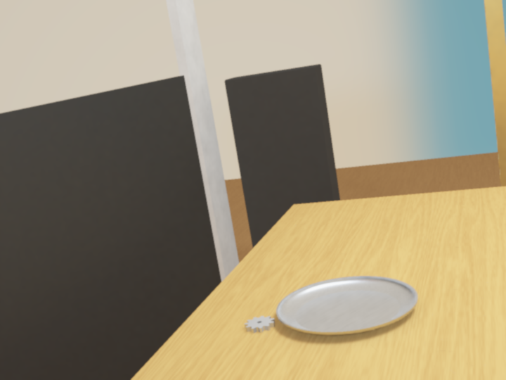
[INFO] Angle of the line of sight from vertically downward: 79°
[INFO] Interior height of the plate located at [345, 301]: 1.4 cm
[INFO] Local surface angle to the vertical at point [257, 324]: 89°
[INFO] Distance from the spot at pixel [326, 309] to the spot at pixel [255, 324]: 11.2 cm
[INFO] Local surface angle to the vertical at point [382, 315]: 90°
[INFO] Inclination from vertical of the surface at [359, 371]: 90°
